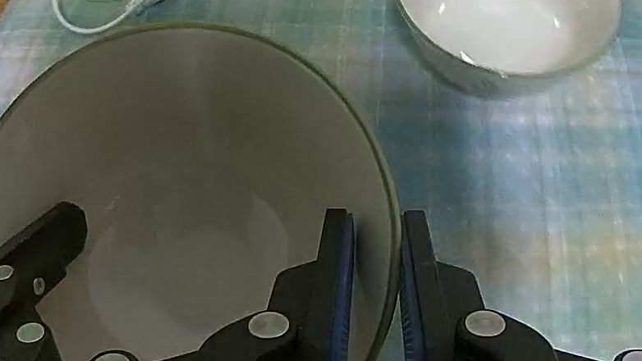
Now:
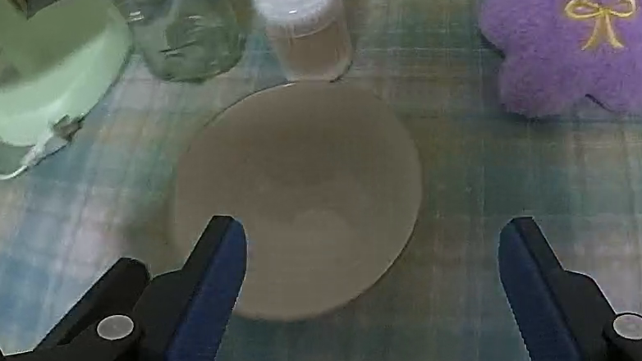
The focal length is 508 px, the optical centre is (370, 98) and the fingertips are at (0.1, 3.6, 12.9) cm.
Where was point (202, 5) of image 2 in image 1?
out of view
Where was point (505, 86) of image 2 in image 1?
out of view
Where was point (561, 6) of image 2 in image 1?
out of view
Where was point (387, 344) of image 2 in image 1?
[570, 139]
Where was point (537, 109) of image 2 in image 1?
out of view
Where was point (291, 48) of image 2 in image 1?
out of view
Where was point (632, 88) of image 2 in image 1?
out of view
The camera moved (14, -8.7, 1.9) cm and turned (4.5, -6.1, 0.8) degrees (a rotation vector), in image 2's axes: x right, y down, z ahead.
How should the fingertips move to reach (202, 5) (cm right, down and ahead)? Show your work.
In image 1: out of view, so can't triangulate
Depth by eye ≈ 32.8 cm
Right of the camera ≈ -11.4 cm
Down from the camera ≈ -6.4 cm
Offset = (right, down, depth) − fingertips = (-11.4, -6.4, 32.8) − (0.1, 3.6, 12.9) = (-11.5, -10.0, 19.9) cm
Would closing now pinch that exact spot? no
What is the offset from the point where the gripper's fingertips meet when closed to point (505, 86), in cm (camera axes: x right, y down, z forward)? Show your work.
In image 1: out of view, so can't triangulate
Depth by eye ≈ 31.5 cm
Right of the camera ≈ 8.6 cm
Down from the camera ≈ -0.8 cm
Offset = (right, down, depth) − fingertips = (8.6, -0.8, 31.5) − (0.1, 3.6, 12.9) = (8.5, -4.4, 18.6) cm
Would closing now pinch that exact spot? no
